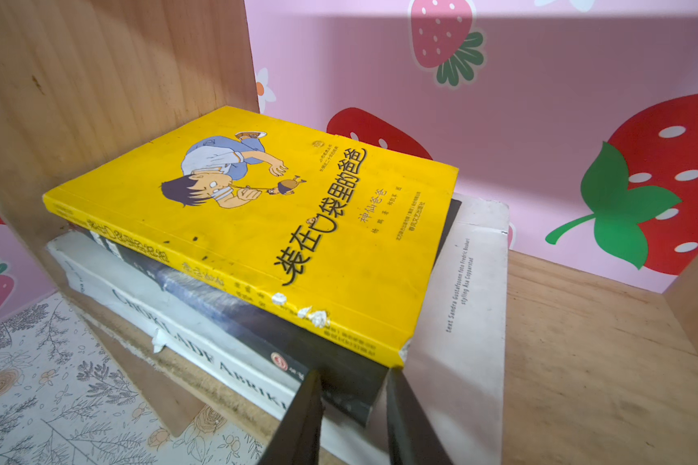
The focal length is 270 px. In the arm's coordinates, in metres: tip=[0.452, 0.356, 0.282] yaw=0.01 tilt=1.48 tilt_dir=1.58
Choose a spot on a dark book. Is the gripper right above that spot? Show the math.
Dark book: pixel (230, 305)
Spot straight below the gripper: (350, 389)
Offset right in the image ≈ -0.053 m
Offset up in the image ≈ 0.032 m
Image right, in the arm's axes = (cos(yaw), sin(yaw)) = (cos(0.01), sin(0.01)) = (1.000, 0.010)
Image up, in the arm's axes = (-sin(yaw), cos(yaw)) = (-0.010, 1.000)
Move = offset right * image right + offset up * image up = -0.053 * (1.000, 0.010) + 0.032 * (-0.010, 1.000) = (-0.053, 0.031) m
New position = tip + move = (0.452, 0.356) + (-0.053, 0.031) = (0.399, 0.387) m
Length of the move = sqrt((-0.053)^2 + 0.031^2) = 0.061 m
Lined up (within 0.02 m)? 0.061 >= 0.02, so no
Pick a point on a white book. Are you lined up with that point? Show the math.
White book: pixel (465, 288)
Spot straight below the gripper: (350, 389)
Offset right in the image ≈ 0.062 m
Offset up in the image ≈ 0.055 m
Image right, in the arm's axes = (cos(yaw), sin(yaw)) = (cos(0.01), sin(0.01)) = (1.000, 0.010)
Image up, in the arm's axes = (-sin(yaw), cos(yaw)) = (-0.010, 1.000)
Move = offset right * image right + offset up * image up = 0.062 * (1.000, 0.010) + 0.055 * (-0.010, 1.000) = (0.061, 0.056) m
New position = tip + move = (0.452, 0.356) + (0.061, 0.056) = (0.513, 0.412) m
Length of the move = sqrt(0.061^2 + 0.056^2) = 0.083 m
Lined up (within 0.02 m)? 0.083 >= 0.02, so no
